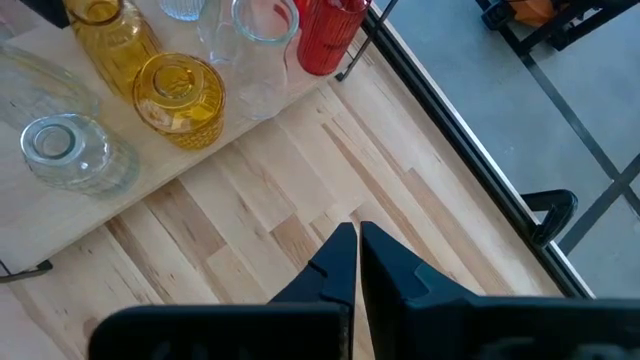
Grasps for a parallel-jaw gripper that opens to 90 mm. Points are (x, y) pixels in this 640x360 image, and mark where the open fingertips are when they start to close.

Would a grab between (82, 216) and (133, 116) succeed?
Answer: No

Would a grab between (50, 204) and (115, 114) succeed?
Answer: Yes

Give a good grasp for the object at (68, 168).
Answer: [[49, 201], [111, 114]]

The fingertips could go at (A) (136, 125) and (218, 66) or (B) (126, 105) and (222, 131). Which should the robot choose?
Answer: B

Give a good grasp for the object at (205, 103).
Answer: [[138, 132], [197, 51]]

